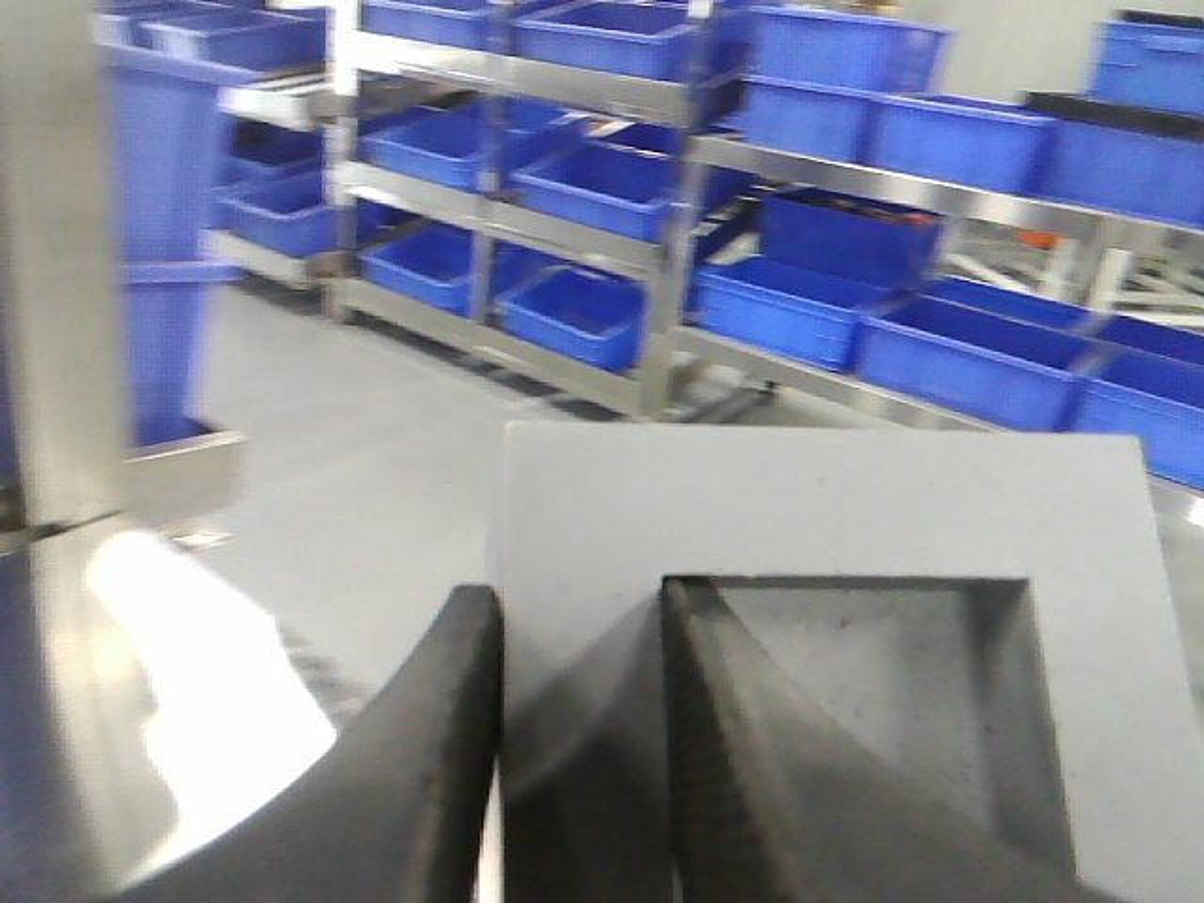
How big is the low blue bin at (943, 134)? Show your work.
True span ≈ 37.3 cm
Opposite edges: (874, 121), (1044, 155)
Span in the image = √((1044 - 874)² + (155 - 121)²) = 173 px
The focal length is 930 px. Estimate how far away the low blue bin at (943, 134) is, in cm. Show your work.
Distance = focal length × true span / span in the image = 930 × 37.3 / 173 = 200.5 cm
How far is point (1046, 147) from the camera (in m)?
2.009
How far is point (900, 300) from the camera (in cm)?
246.1
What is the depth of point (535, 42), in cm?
260.6
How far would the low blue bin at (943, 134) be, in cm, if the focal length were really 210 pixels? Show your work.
Distance = focal length × true span / span in the image = 210 × 37.3 / 173 = 45.3 cm
